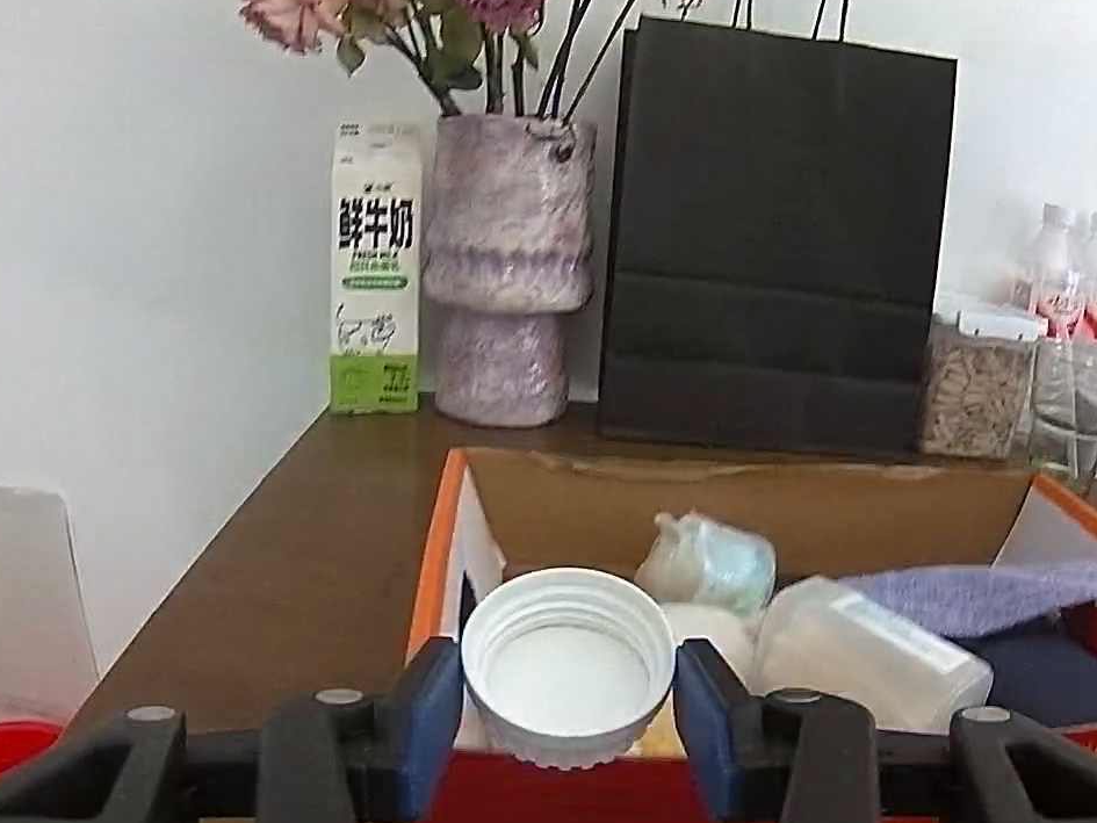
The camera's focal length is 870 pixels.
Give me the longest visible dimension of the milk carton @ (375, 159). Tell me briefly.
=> Somewhere around 9.4 inches.
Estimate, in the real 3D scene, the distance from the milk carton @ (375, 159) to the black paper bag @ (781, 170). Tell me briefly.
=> 12.6 inches
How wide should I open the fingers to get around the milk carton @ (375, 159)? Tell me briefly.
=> Looks like 2.8 inches.
